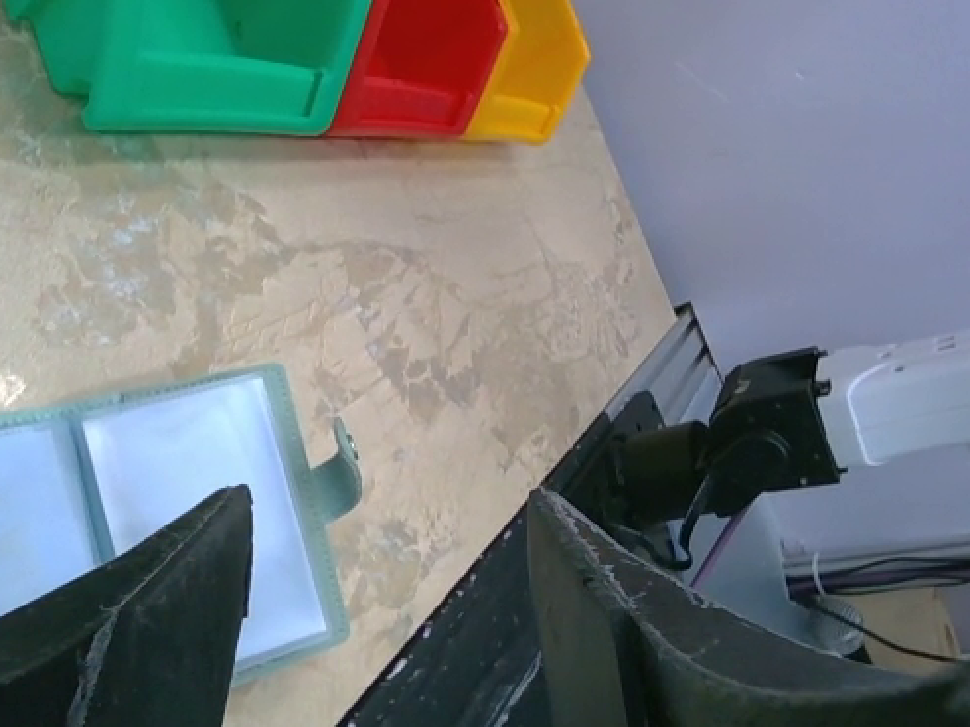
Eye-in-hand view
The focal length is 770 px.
Pulling the green bin at x=226, y=26 to centre it in the picture: is the trailing edge its right or left side? -> left
If you cut the picture in two and binned the half with the green bin at x=226, y=26, which half, left or right, did you bin? -> left
